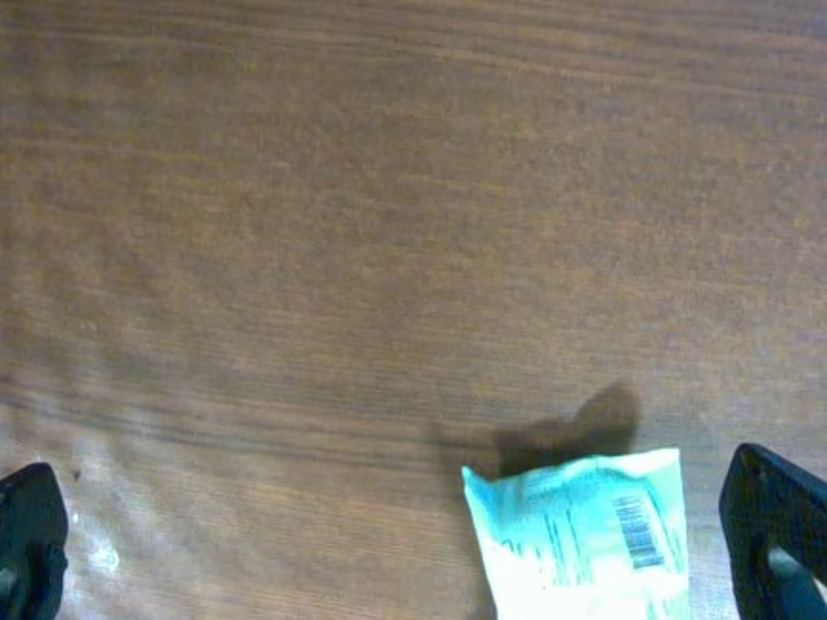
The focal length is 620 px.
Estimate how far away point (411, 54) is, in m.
0.24
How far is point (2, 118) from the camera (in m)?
0.26
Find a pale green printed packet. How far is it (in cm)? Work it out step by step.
Pixel: (576, 522)
Edges: (481, 552), (685, 533)
Apparent size = sqrt((685 - 481)^2 + (552 - 533)^2) = 205 px
True size ≈ 7.2 cm
Depth = focal length * true size / apparent size = 620 * 7.2 / 205 = 21.8 cm
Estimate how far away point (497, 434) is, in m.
0.24
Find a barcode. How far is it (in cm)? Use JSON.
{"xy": [635, 525], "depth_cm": 21.3}
